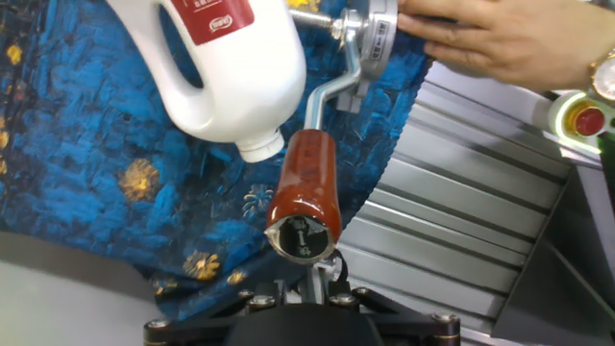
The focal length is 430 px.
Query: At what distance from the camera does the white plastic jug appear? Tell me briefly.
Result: The z-distance from the camera to the white plastic jug is 309 mm.
